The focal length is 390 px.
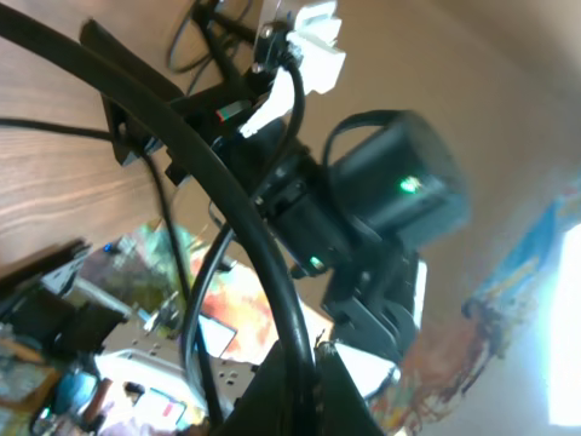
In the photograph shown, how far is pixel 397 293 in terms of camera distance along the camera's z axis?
26.7 centimetres

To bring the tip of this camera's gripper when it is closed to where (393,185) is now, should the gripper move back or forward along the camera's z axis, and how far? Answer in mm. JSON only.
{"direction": "forward", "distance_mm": 127}

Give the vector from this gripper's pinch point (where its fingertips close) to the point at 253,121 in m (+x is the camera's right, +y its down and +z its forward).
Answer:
(-0.025, -0.092, 0.141)

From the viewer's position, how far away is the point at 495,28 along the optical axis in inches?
30.94

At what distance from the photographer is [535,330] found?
8.074 feet

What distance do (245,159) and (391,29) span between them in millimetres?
792

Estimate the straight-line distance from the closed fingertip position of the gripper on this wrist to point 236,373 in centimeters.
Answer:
40.8

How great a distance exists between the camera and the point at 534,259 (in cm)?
237.1

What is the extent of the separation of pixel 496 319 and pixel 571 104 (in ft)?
6.551

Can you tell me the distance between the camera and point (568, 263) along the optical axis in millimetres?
2035

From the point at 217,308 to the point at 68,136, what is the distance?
7.757 feet

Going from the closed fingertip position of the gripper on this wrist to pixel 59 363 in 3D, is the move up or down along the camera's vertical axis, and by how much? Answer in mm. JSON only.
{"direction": "down", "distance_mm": 148}

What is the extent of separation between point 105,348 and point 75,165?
22.8 cm

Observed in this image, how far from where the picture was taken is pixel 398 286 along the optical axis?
27.1 centimetres

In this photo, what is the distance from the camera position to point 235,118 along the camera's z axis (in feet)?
0.758

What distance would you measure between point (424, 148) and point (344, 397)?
180 millimetres

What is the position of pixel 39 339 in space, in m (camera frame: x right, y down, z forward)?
(-0.318, 0.154, 0.507)

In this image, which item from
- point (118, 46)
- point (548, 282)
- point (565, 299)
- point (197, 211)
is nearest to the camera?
point (118, 46)

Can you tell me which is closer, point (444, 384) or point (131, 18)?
point (131, 18)

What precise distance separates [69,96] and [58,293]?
0.340 meters

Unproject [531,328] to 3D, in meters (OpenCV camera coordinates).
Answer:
(1.571, 0.720, 2.464)

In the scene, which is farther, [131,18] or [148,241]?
[148,241]

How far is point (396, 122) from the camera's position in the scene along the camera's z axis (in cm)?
22.3

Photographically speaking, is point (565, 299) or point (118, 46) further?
point (565, 299)

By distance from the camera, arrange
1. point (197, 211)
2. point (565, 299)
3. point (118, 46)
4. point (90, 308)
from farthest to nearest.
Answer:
point (565, 299) > point (197, 211) > point (90, 308) > point (118, 46)

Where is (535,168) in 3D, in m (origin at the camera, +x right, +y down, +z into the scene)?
(0.584, -0.117, 0.905)

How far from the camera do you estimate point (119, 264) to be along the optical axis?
254.9 cm
